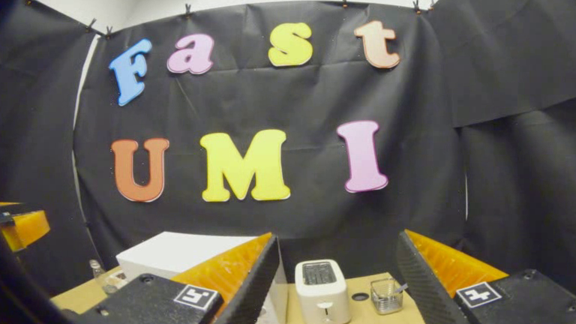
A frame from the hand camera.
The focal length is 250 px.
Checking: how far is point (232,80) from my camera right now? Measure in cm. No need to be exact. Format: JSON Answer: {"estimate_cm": 97}
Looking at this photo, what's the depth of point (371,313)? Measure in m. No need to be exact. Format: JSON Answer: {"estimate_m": 0.55}
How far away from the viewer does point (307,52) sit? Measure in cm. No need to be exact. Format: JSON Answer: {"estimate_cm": 97}
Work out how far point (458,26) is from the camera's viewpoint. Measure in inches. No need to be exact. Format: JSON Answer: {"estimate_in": 28}
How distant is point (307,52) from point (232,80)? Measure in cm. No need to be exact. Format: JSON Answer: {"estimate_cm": 36}
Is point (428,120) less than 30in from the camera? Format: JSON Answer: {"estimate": false}
